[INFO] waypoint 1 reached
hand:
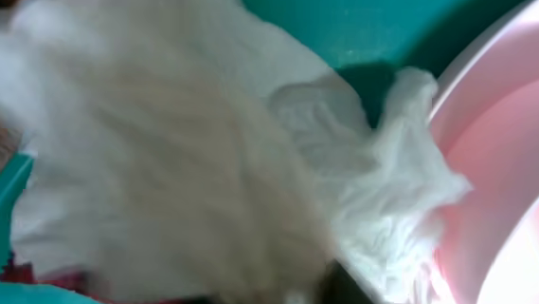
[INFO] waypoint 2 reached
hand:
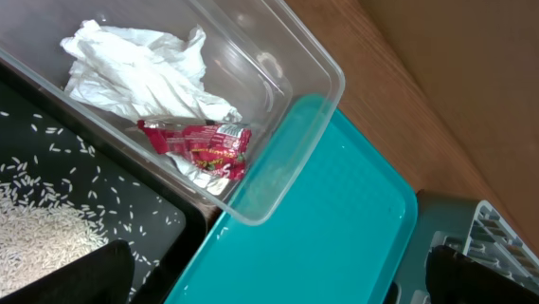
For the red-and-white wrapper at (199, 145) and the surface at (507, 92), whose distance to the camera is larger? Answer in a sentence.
That's the surface at (507, 92).
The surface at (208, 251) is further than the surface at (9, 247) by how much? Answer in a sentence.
The surface at (208, 251) is farther by 8.4cm.
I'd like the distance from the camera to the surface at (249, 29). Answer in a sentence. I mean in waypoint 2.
The depth is 35.0cm.
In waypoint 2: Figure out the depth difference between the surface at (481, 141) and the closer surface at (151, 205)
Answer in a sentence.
The surface at (481, 141) is farther by 25.0cm.
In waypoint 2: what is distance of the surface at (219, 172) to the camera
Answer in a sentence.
I'd say 32.6cm.
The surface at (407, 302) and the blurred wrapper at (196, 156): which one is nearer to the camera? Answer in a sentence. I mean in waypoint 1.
The blurred wrapper at (196, 156) is nearer.
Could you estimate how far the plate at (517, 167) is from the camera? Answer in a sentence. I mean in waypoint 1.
That's 7.8cm.
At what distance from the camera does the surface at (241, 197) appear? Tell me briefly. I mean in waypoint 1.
About 9.0cm from the camera.
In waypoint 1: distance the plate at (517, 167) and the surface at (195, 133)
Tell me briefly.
About 8.9cm apart.
